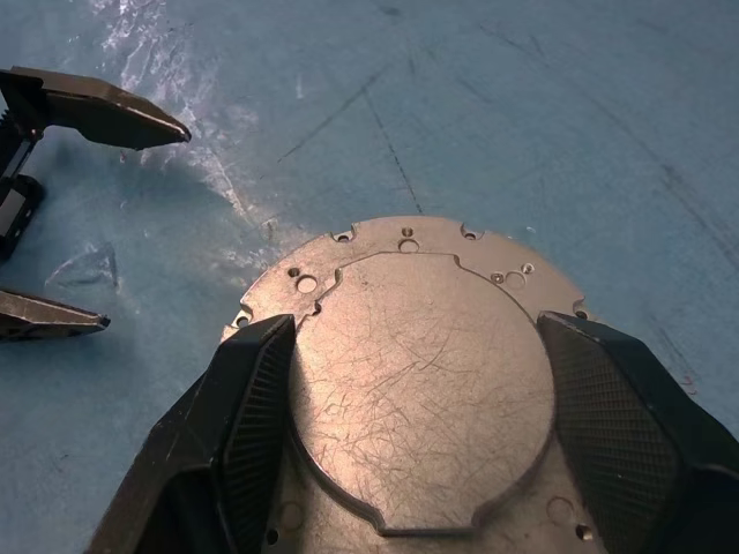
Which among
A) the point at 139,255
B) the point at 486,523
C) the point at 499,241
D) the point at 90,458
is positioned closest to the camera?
the point at 486,523

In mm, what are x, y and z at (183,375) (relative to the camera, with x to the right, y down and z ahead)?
(-61, 33, 152)

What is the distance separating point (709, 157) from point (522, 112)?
0.070 m

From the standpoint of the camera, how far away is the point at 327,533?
80 millimetres

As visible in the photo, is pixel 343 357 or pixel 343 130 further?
pixel 343 130

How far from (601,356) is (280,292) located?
0.236 feet

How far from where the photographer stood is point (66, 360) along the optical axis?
15.9 cm

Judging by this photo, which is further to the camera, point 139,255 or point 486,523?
point 139,255

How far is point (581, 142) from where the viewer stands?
17.6cm

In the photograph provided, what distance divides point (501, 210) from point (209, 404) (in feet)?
0.432

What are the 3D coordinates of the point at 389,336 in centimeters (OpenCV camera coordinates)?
(0.5, 1.3, 9.9)

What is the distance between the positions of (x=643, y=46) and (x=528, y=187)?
0.304 ft

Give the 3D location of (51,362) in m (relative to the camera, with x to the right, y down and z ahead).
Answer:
(-0.111, 0.030, 0.158)

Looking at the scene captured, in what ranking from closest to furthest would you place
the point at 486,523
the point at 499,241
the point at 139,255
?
the point at 486,523 → the point at 499,241 → the point at 139,255

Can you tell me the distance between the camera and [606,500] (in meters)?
0.074

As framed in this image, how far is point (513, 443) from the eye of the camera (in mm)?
85

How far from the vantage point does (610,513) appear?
0.238 feet

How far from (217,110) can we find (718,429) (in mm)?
215

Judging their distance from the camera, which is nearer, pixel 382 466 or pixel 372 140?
pixel 382 466

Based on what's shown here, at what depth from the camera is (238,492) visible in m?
0.067

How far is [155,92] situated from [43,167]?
2.43 inches

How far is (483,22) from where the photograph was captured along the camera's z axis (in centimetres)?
21.5

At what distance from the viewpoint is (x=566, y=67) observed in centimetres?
19.5
